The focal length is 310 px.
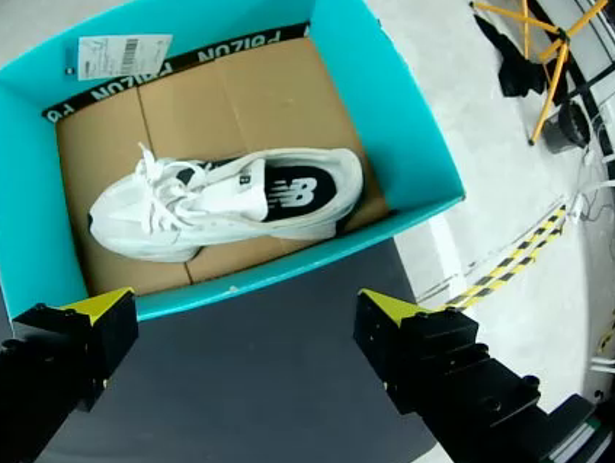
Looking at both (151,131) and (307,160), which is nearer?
(307,160)

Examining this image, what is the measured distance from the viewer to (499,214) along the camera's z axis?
1.32 metres

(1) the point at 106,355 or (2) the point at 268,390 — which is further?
(2) the point at 268,390

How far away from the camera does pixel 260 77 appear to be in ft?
1.19

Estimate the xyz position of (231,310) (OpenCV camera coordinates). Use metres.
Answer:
(-0.085, 0.095, 0.346)

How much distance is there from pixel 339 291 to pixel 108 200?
11.07 inches

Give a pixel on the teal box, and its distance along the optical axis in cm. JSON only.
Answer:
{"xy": [19, 220], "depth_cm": 20.6}

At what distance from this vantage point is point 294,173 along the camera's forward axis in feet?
1.04

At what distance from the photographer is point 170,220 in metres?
0.26

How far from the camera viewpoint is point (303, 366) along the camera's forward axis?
356mm

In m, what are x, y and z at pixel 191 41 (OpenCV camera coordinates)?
(-0.131, -0.224, 0.295)

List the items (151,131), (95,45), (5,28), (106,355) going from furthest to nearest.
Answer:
1. (5,28)
2. (151,131)
3. (95,45)
4. (106,355)

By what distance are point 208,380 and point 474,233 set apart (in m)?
1.31

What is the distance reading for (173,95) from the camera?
1.121 feet

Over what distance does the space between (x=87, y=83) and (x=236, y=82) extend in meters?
0.20

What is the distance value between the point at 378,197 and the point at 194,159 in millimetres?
230

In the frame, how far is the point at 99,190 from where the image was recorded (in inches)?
12.60

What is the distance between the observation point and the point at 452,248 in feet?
4.13
